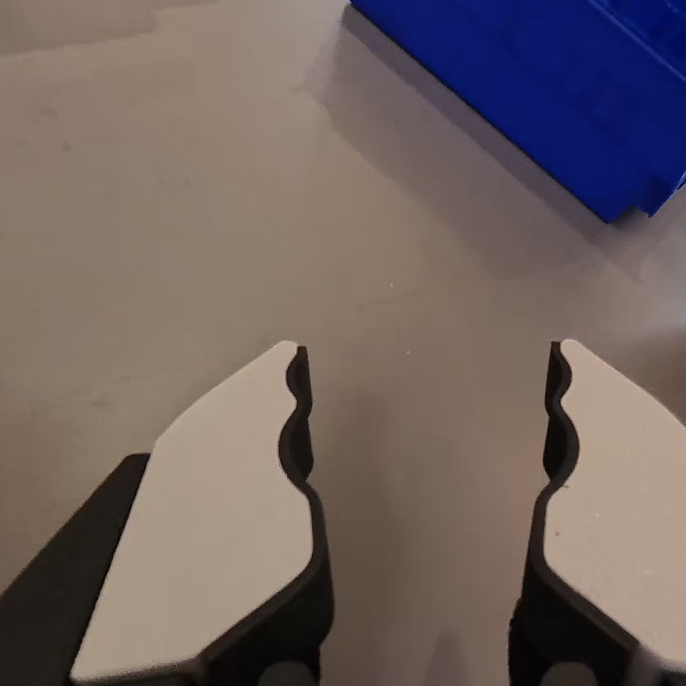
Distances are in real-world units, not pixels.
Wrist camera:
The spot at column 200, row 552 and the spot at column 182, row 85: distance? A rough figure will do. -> Just about 12 in.
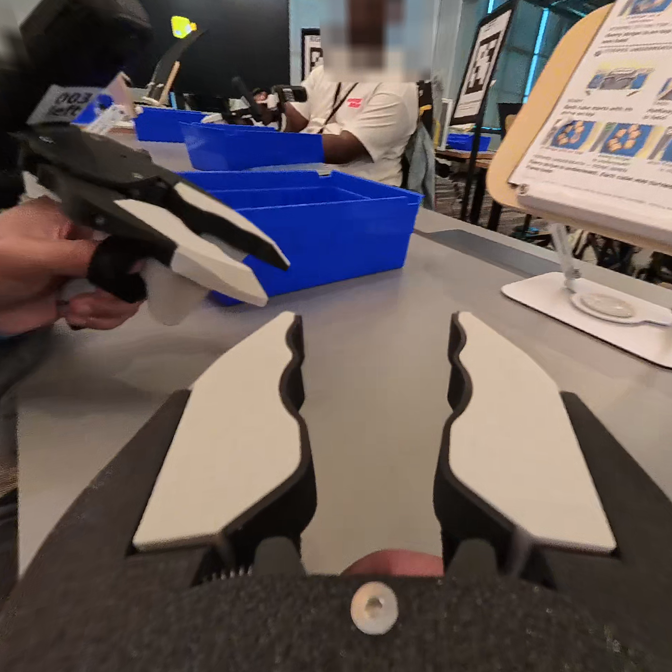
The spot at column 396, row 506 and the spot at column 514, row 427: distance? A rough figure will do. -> Just about 6 in.
